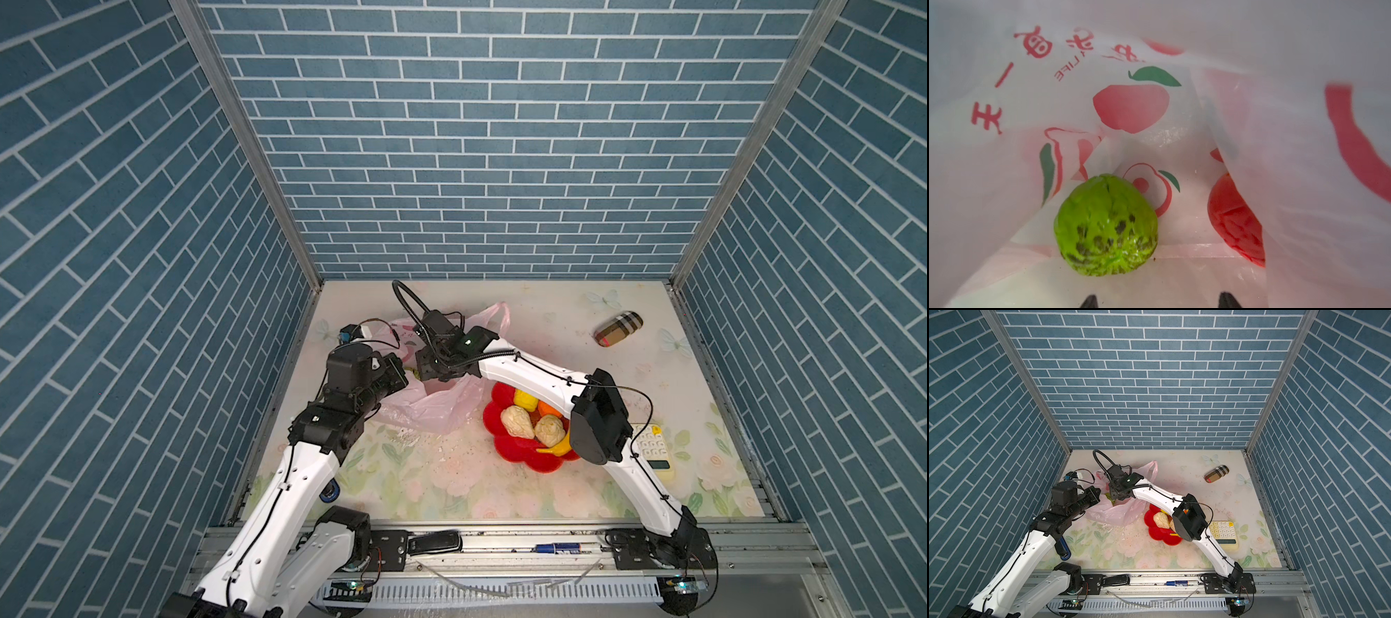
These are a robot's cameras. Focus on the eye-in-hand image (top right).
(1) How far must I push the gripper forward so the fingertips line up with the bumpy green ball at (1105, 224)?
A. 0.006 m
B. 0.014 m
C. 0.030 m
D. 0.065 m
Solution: D
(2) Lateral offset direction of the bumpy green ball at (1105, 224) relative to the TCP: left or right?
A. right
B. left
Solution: B
